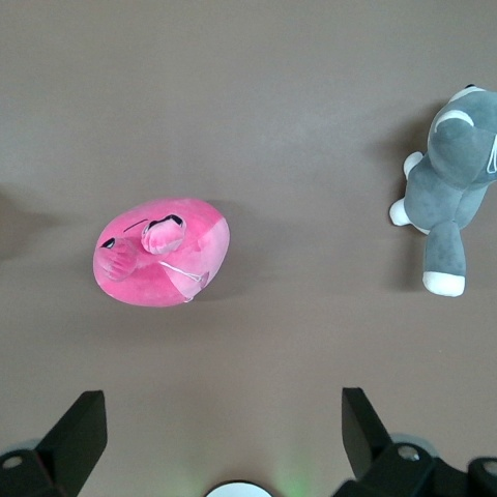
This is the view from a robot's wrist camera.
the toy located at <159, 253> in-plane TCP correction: 8.7 cm left, 2.4 cm up
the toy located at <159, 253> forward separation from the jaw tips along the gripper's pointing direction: 28.4 cm
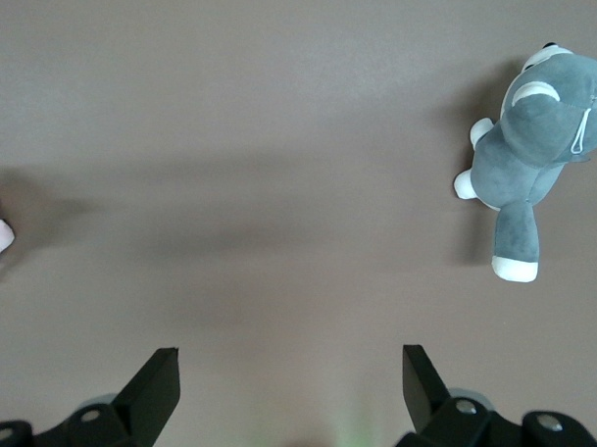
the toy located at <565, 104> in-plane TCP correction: 25.2 cm right, 14.0 cm up
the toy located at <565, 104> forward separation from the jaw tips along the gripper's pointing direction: 21.2 cm
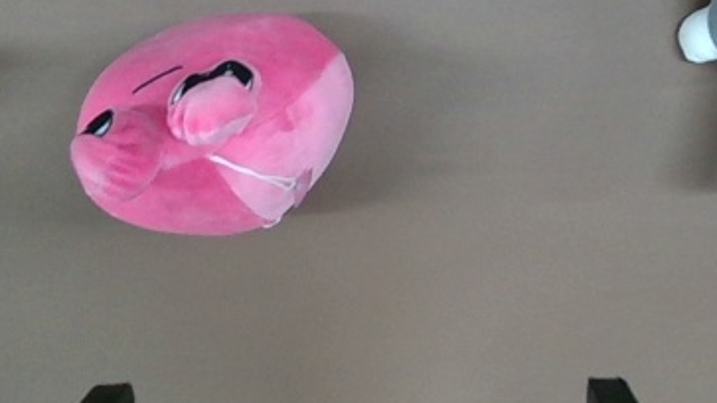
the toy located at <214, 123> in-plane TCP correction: 9.0 cm left, 2.9 cm up
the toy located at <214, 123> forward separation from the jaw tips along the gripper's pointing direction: 23.6 cm
